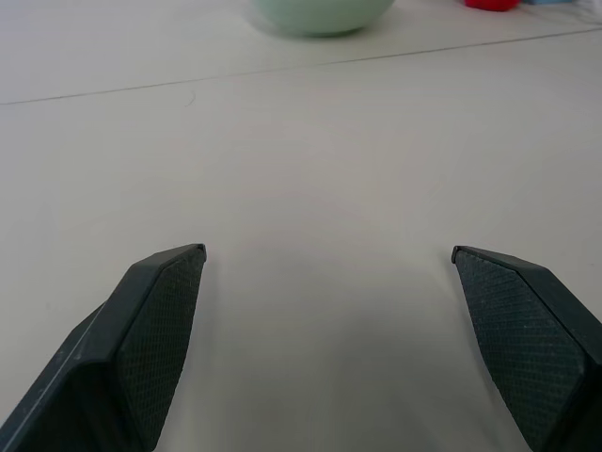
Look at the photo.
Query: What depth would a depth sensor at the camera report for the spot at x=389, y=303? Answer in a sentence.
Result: I'd estimate 0.11 m.
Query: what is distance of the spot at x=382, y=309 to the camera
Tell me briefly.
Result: 0.10 m, roughly.
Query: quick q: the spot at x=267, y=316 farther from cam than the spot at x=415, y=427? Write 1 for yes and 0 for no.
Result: 1
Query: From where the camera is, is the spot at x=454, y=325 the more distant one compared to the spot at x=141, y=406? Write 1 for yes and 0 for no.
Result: 1
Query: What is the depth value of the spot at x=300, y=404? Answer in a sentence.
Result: Its depth is about 0.09 m.
